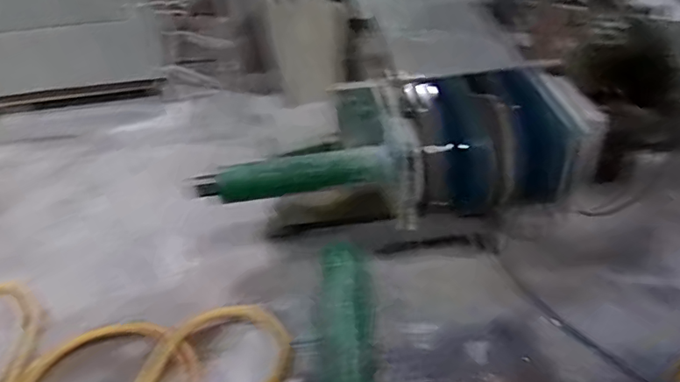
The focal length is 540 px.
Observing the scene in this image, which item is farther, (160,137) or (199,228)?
(160,137)

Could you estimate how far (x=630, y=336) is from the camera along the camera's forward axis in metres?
1.486

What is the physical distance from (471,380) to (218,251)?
0.909 m

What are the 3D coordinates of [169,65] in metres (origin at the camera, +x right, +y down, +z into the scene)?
(-0.841, -0.620, 2.687)

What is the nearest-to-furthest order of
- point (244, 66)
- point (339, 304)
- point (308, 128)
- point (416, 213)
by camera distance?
point (339, 304), point (416, 213), point (308, 128), point (244, 66)

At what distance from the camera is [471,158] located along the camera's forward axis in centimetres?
118.0

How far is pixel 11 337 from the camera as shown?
1.625 metres

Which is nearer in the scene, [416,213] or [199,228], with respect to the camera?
[416,213]

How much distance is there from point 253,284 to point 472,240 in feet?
2.484

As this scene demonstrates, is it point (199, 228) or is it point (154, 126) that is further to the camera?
point (154, 126)

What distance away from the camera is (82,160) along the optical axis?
2194 millimetres

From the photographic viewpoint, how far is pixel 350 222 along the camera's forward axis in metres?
1.770

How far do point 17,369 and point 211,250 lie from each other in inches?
25.80

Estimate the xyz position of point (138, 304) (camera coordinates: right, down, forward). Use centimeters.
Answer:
(-68.5, 38.7, 185.6)

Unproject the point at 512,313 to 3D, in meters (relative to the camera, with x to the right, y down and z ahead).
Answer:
(0.514, 0.365, 1.626)

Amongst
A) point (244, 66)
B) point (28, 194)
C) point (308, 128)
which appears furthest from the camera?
point (244, 66)

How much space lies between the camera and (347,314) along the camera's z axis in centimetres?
87.4

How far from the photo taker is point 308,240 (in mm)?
1849

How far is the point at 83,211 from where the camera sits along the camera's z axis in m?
1.937

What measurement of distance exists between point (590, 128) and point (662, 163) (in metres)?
1.069

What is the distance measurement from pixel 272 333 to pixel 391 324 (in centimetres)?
34.7

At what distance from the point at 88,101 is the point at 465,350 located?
2116 mm

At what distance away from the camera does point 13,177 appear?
7.101 ft
